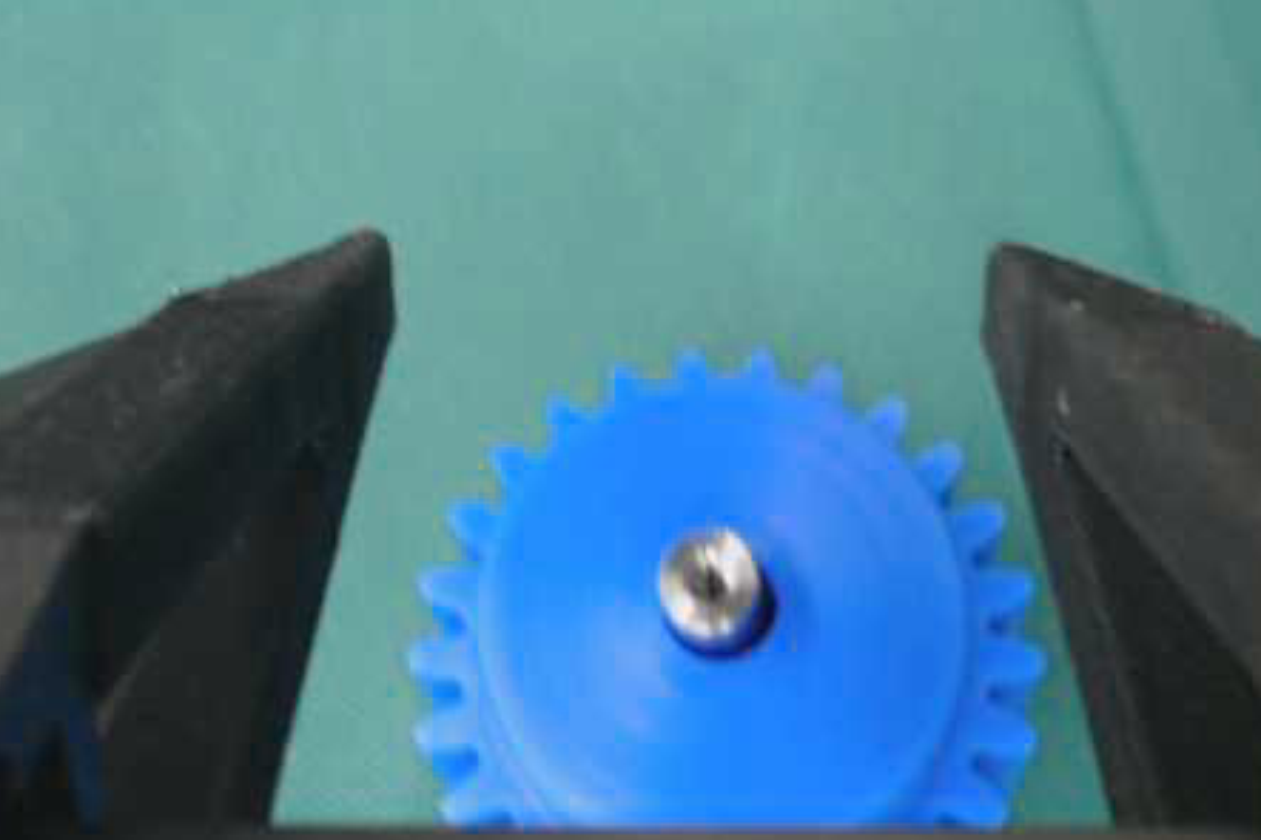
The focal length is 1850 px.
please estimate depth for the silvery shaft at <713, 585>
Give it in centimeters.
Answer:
21.7 cm
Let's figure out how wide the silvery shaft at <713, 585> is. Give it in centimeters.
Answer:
1.3 cm
